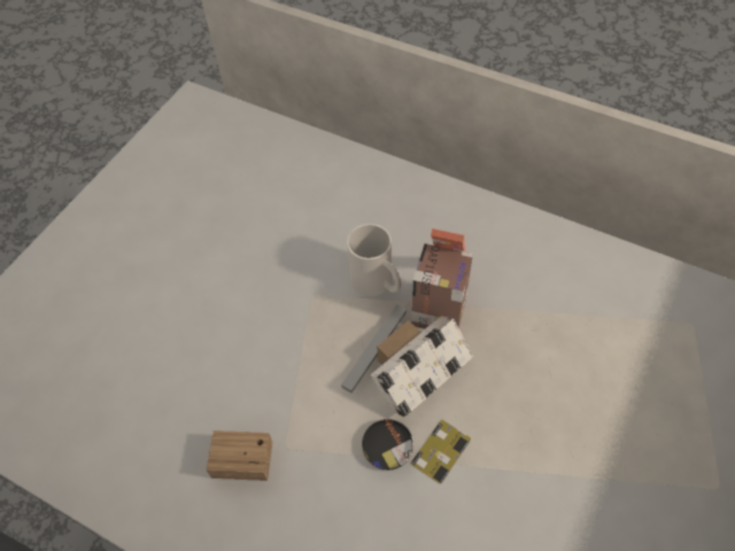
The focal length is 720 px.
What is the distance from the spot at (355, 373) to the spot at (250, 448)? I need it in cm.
19.9 cm.
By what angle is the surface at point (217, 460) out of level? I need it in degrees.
0 degrees.
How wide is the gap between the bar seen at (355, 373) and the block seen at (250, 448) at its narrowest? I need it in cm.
13.4 cm.
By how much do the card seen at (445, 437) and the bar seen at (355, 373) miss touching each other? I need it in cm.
13.7 cm.
